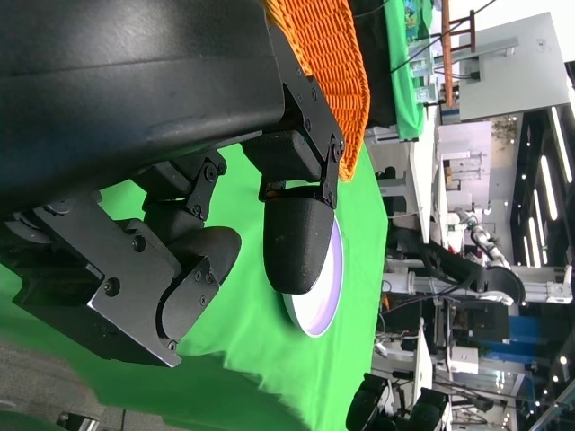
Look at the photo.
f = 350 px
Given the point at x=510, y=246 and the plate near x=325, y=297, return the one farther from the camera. point at x=510, y=246
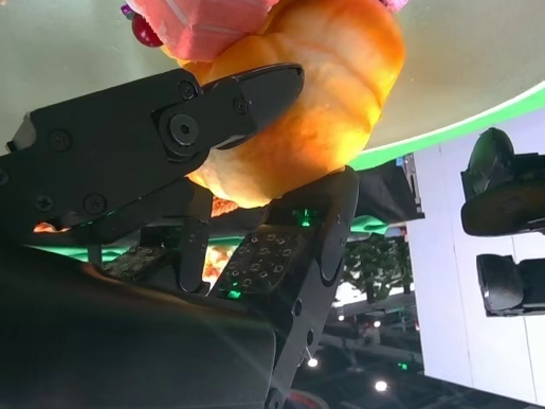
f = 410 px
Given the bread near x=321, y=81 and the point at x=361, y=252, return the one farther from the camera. point at x=361, y=252
